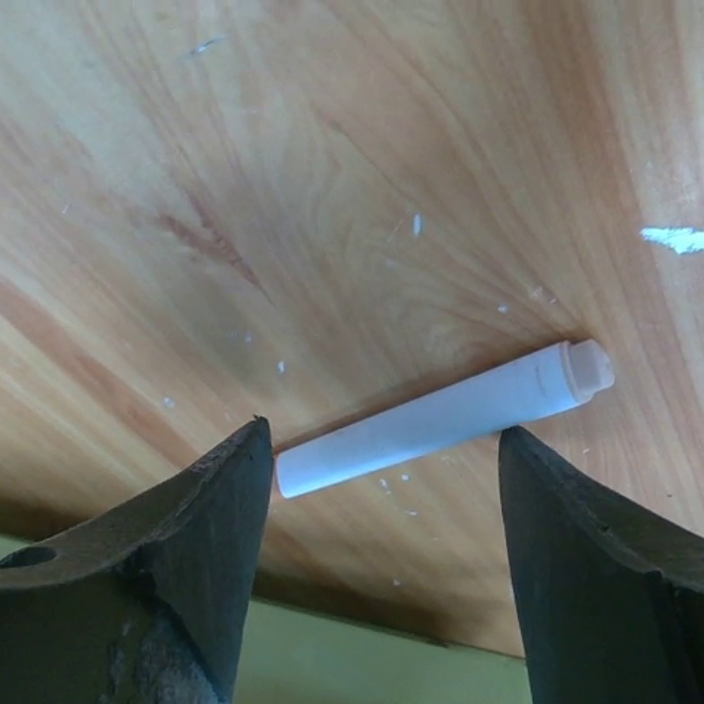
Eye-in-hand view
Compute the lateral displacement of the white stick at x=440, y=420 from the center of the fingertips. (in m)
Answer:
right: 0.013
